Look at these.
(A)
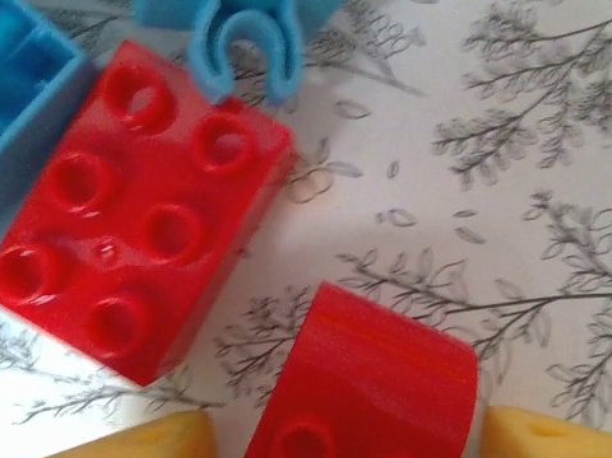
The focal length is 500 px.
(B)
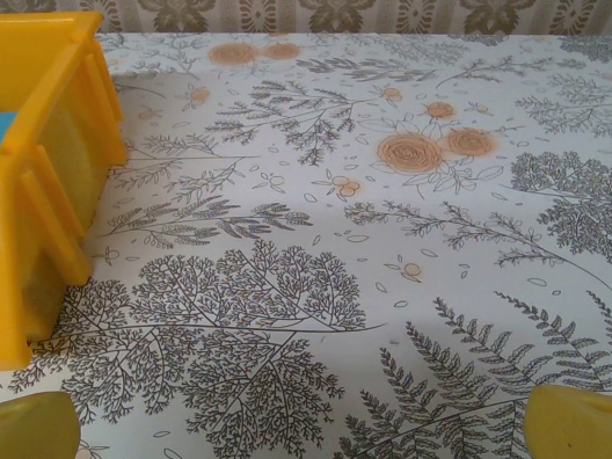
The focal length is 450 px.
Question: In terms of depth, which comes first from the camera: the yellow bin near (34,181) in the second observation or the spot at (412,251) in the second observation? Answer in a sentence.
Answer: Measured from the camera, the closer of the yellow bin near (34,181) in the second observation and the spot at (412,251) in the second observation is the yellow bin near (34,181) in the second observation.

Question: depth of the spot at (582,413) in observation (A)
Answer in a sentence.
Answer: The range from the camera to the spot at (582,413) in observation (A) is 0.093 metres.

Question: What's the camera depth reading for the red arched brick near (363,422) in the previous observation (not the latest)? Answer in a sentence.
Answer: The camera sees the red arched brick near (363,422) in the previous observation (not the latest) at a depth of 0.075 metres.

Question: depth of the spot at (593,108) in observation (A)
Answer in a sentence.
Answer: From where the picture was taken, the spot at (593,108) in observation (A) is about 0.097 metres away.

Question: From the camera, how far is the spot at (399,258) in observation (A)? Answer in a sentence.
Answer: From where the picture was taken, the spot at (399,258) in observation (A) is about 0.097 metres away.

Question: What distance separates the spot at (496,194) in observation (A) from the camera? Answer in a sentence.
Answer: The distance from the camera to the spot at (496,194) in observation (A) is 0.097 metres.

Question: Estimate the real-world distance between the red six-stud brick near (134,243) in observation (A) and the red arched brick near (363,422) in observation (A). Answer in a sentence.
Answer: In the real scene, the red six-stud brick near (134,243) in observation (A) and the red arched brick near (363,422) in observation (A) are separated by 0.045 metres, point to point.

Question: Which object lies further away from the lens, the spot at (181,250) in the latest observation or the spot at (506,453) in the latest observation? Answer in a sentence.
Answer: Between the spot at (181,250) in the latest observation and the spot at (506,453) in the latest observation, the object deeper in the scene is the spot at (181,250) in the latest observation.

